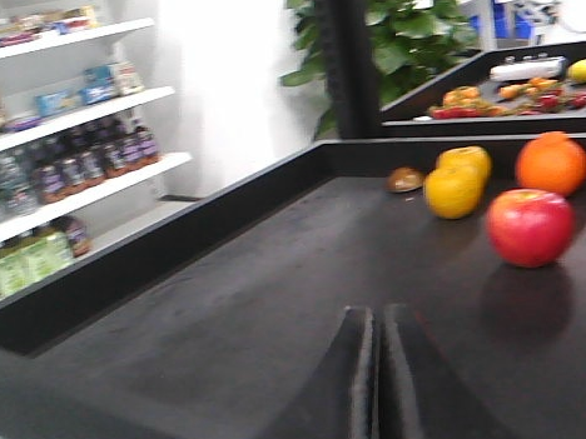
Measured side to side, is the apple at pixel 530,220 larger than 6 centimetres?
yes
